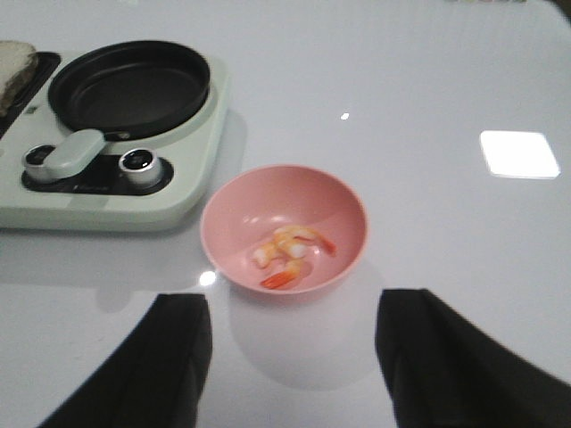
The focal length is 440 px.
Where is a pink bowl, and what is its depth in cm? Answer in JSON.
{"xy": [268, 198], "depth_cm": 39.2}
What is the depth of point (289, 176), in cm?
38.8
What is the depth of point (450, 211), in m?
0.424
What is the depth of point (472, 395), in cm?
7.7
